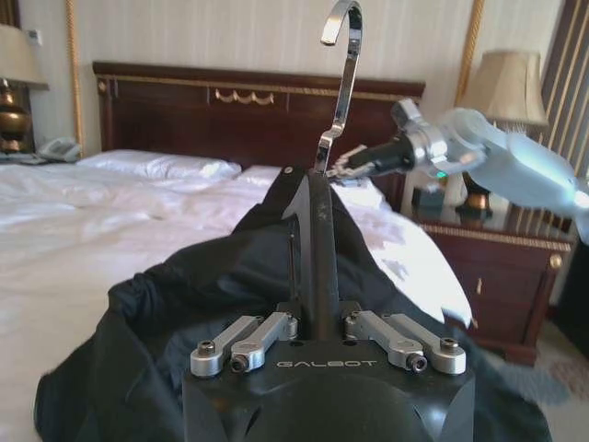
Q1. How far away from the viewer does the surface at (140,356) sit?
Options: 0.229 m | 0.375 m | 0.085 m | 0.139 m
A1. 0.375 m

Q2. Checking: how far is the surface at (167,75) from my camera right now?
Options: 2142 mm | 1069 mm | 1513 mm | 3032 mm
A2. 2142 mm

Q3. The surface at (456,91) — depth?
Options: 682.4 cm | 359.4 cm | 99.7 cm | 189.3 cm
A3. 189.3 cm

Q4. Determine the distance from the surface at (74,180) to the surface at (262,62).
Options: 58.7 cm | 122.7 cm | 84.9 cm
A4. 122.7 cm

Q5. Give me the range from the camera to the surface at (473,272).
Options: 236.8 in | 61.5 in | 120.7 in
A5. 61.5 in

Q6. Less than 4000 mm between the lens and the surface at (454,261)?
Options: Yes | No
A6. Yes

